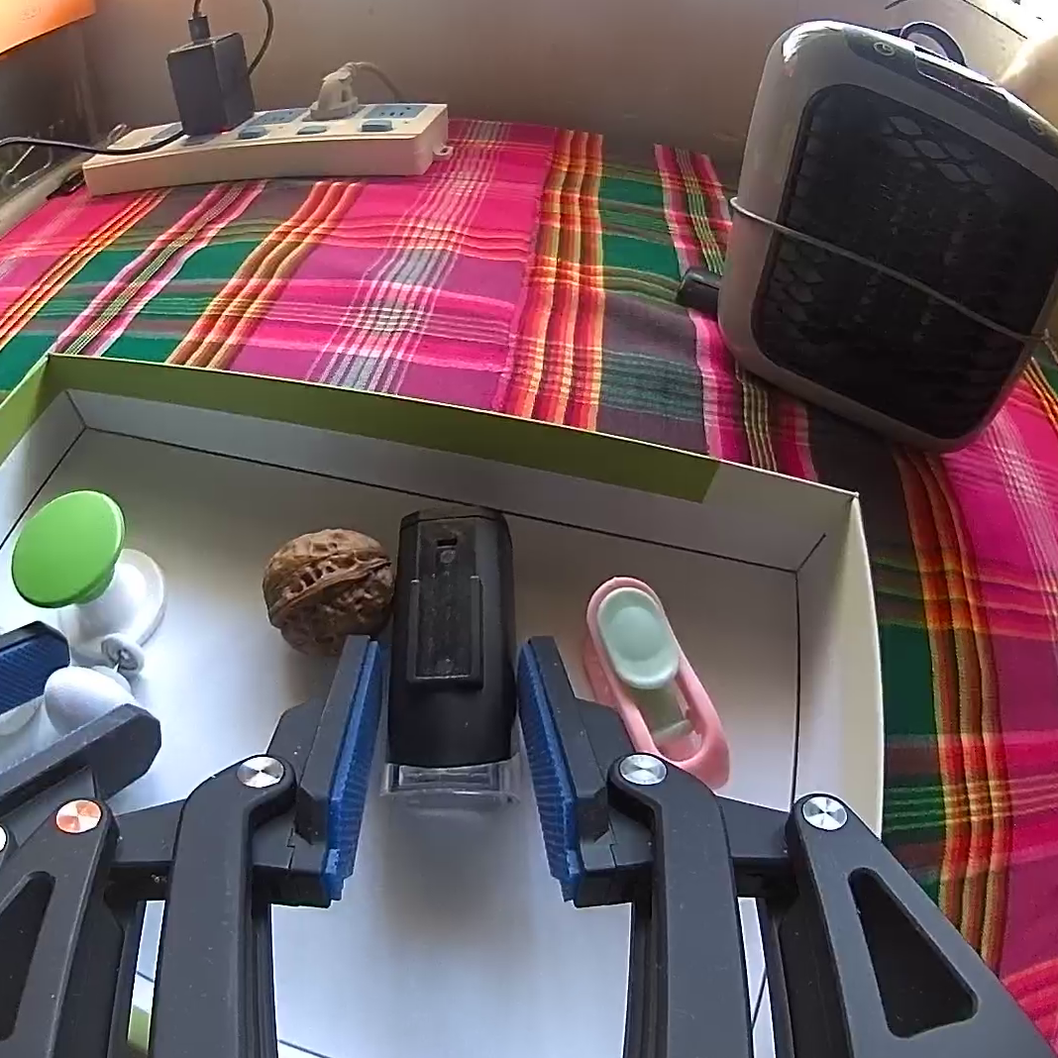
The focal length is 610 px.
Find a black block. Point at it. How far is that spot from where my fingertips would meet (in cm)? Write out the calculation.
Where the fingertips would meet: pixel (447, 671), depth ~ 12.9 cm
Black block: pixel (451, 636), depth ~ 11.6 cm
Forward = object depth - fingertip depth = 11.6 - 12.9 = -1.3 cm
Right of the fingertips ~ 0.1 cm
Down from the fingertips ~ -1.1 cm
Distance = sqrt(forward**2 + right**2 + down**2) = sqrt((-1.3)**2 + 0.1**2 + (-1.1)**2) = 1.7 cm
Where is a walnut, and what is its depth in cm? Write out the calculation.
Location: (330, 591)
Edges: (263, 592), (392, 592)
Apparent size = 392 - 263 = 129 px
Actual size ~ 2.9 cm
Depth = focal length * actual size / apparent size = 610 * 2.9 / 129 = 13.7 cm
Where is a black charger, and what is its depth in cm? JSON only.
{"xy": [212, 85], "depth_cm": 29.8}
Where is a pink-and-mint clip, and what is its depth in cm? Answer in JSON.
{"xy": [652, 676], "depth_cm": 11.2}
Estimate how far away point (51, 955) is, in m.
0.04
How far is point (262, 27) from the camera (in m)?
0.38
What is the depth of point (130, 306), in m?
0.24
